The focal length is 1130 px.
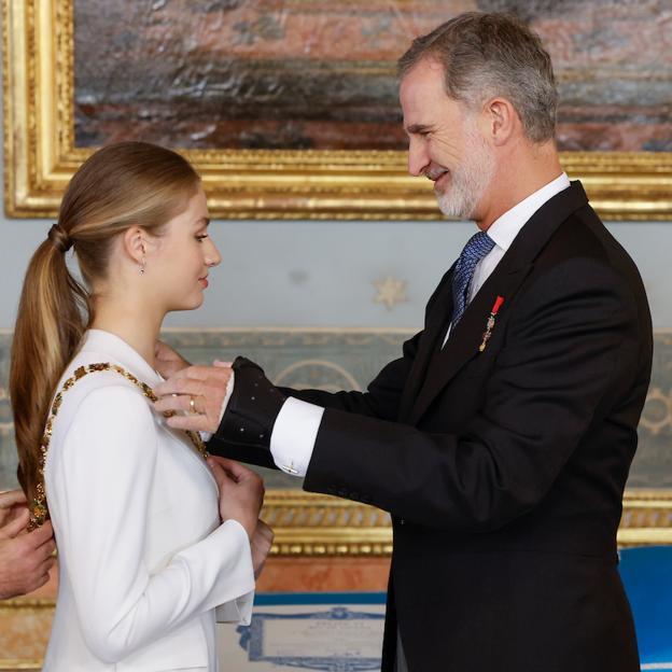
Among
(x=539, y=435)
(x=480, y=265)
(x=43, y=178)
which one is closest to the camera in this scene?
(x=539, y=435)

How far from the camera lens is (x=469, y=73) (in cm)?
238

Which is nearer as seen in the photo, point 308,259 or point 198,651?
point 198,651

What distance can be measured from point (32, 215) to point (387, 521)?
168 centimetres

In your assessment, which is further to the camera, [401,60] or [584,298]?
[401,60]

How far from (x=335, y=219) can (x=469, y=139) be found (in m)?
1.69

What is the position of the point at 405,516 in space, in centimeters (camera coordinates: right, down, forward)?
(13, 33, 208)

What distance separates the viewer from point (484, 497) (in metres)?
2.03

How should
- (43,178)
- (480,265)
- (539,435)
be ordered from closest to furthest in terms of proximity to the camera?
(539,435) → (480,265) → (43,178)

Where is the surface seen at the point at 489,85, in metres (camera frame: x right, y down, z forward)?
(0.32, -0.53, 2.37)

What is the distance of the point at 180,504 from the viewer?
2.11 meters

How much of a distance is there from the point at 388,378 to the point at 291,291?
1.26 m

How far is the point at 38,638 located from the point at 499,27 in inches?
109

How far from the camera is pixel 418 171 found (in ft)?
8.20

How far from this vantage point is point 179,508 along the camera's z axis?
211 centimetres

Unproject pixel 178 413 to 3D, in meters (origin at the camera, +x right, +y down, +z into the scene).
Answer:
(-0.31, 0.15, 2.25)

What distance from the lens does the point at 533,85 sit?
93.1 inches

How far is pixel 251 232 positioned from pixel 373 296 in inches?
19.8

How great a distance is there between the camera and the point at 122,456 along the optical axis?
1933 millimetres

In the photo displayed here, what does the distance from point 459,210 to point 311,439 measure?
67cm

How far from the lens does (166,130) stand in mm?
4012

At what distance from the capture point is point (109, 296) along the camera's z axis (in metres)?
2.23
